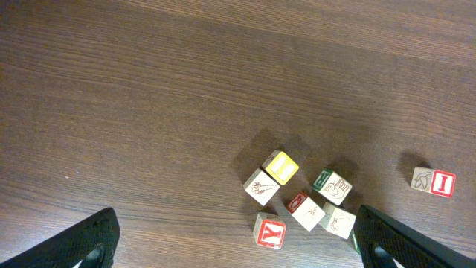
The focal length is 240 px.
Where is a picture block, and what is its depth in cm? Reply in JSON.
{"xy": [280, 167], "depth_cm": 28.6}
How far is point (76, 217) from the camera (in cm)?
29.7
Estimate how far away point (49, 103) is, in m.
0.297
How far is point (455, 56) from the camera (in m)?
0.337
